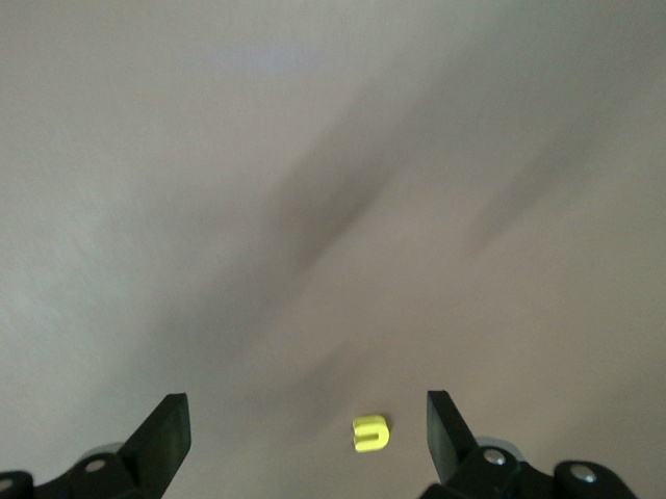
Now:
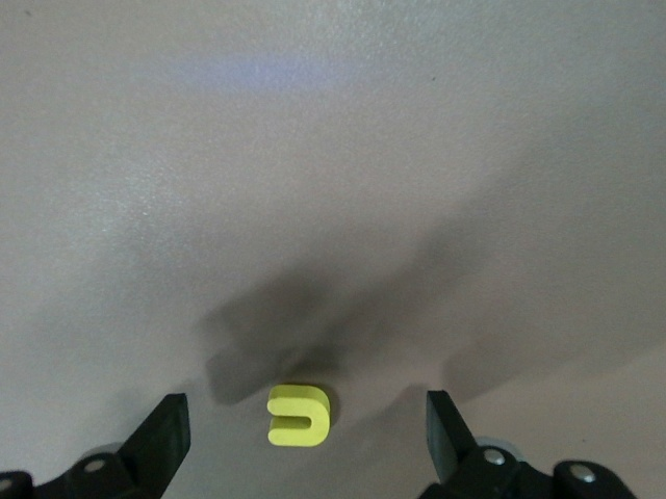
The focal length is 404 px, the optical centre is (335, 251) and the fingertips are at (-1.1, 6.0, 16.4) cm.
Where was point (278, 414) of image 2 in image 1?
[360, 434]
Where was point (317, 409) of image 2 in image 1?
[381, 427]
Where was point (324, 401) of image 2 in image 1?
[384, 423]
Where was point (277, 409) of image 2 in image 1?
[360, 431]
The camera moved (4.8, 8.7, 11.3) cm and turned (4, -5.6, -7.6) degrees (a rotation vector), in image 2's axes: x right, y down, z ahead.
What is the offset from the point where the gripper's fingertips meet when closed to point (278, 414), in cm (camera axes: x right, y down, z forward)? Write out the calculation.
Match in image 1: (360, 434)
Lens distortion: small
With the camera's turn undone = (360, 434) rotated by (-4, 5.6, 7.6) degrees = (374, 475)
Parallax in x = 374 - 278 = 96 px
Pixels from centre = 374 - 335 = 39 px
Depth = (focal length * move right - pixels from centre * move ahead) / parallax = (404 * 4.8 - 39 * 11.3) / 96 = (1939.2 - 440.7) / 96 = 1498.5 / 96 = 15.6 cm
Right of the camera = (x - centre x) * depth / focal length = (278 - 335) * 15.6 / 404 = -2.2 cm
Down from the camera = (y - centre y) * depth / focal length = (414 - 251) * 15.6 / 404 = 6.3 cm
From the fingertips = (right, down, depth) - fingertips = (-2.2, 6.3, 15.6) - (-1.1, 6.0, 16.4) = (-1.1, 0.3, -0.8) cm
Is that point where the fingertips would close? yes
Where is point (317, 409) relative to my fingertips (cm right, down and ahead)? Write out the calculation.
Match in image 1: (381, 427)
Lens distortion: small
With the camera's turn undone = (381, 427) rotated by (-4, 5.6, 7.6) degrees = (397, 472)
Parallax in x = 397 - 317 = 80 px
Pixels from centre = 397 - 335 = 62 px
Depth = (focal length * move right - pixels from centre * move ahead) / parallax = (404 * 4.8 - 62 * 11.3) / 80 = (1939.2 - 700.6) / 80 = 1238.6 / 80 = 15.5 cm
Right of the camera = (x - centre x) * depth / focal length = (317 - 335) * 15.5 / 404 = -0.7 cm
Down from the camera = (y - centre y) * depth / focal length = (409 - 251) * 15.5 / 404 = 6.1 cm
From the fingertips = (right, down, depth) - fingertips = (-0.7, 6.1, 15.5) - (-1.1, 6.0, 16.4) = (0.4, 0.1, -0.9) cm
Is that point where the fingertips would close? yes
